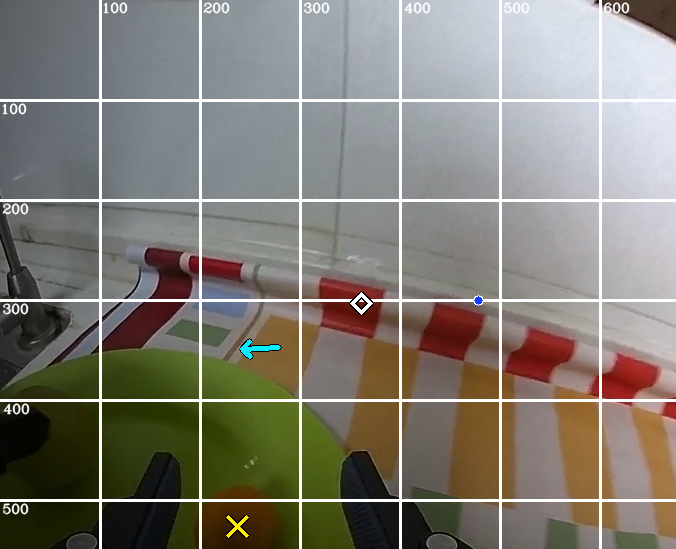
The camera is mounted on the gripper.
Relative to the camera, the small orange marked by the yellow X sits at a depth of 13.3 centimeters.
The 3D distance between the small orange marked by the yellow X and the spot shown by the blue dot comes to 20.4 centimeters.
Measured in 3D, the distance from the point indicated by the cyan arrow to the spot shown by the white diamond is 8.4 centimeters.
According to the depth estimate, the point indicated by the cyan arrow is 27.0 centimeters from the camera.
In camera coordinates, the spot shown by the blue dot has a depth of 27.3 centimeters.
